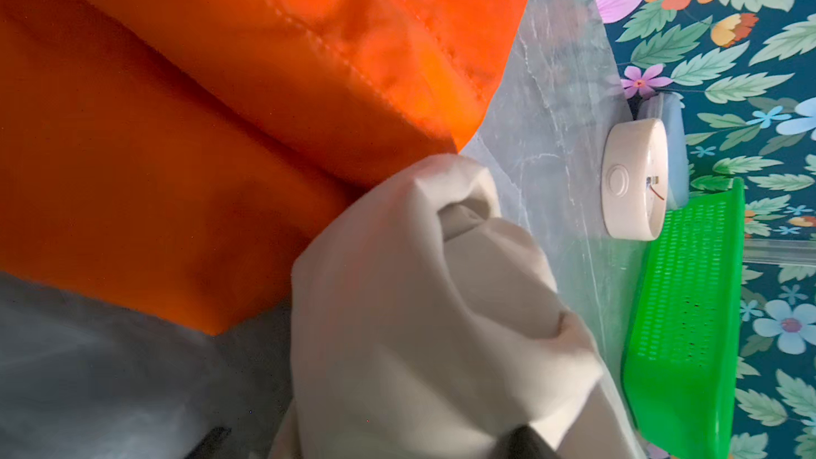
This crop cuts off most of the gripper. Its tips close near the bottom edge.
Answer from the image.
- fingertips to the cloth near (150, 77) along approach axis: 4 centimeters
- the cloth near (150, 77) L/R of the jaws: left
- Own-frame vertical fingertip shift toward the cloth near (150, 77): up
